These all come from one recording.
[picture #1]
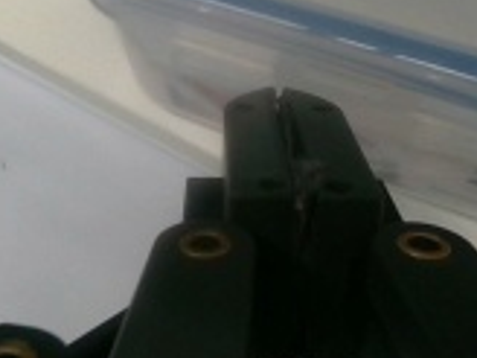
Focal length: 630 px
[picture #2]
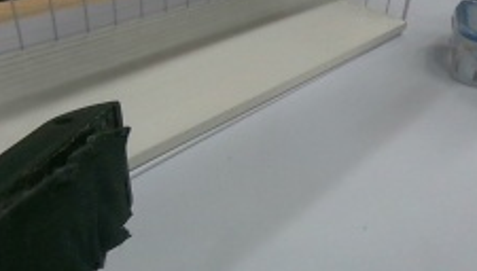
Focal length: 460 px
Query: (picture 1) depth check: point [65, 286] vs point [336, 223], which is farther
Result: My answer is point [65, 286].
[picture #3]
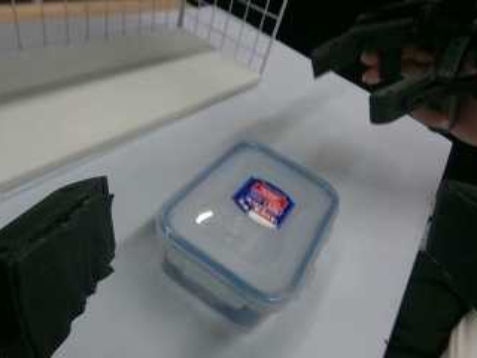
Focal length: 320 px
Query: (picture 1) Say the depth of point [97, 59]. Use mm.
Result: I'd estimate 165 millimetres.
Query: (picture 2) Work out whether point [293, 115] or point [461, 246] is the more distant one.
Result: That's point [293, 115].
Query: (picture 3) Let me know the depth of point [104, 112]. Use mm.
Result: The depth is 296 millimetres.
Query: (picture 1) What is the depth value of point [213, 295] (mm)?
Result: I'd say 65 millimetres.
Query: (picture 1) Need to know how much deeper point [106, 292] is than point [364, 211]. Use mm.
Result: By about 71 millimetres.
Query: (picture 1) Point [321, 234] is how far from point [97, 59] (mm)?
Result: Approximately 106 millimetres.
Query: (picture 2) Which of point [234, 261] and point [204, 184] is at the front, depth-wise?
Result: It's point [234, 261].
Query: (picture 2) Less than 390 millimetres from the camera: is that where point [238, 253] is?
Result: Yes.
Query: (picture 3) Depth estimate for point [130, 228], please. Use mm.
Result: It's about 233 millimetres away.
